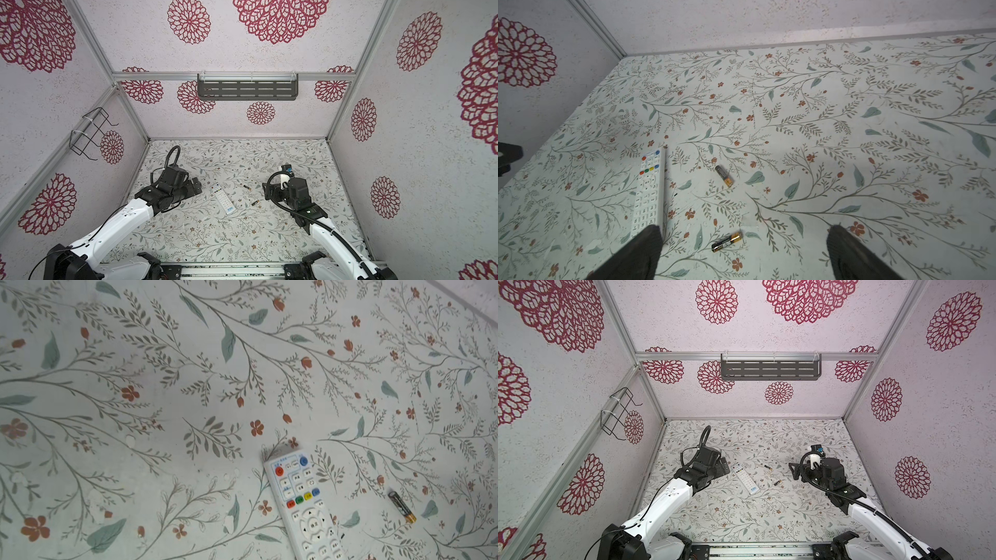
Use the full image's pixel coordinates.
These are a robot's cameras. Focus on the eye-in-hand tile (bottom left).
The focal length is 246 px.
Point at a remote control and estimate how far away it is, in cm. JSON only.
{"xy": [316, 544], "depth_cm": 24.8}
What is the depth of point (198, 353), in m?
0.257
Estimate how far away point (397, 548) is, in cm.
30.4
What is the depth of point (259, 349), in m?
0.281
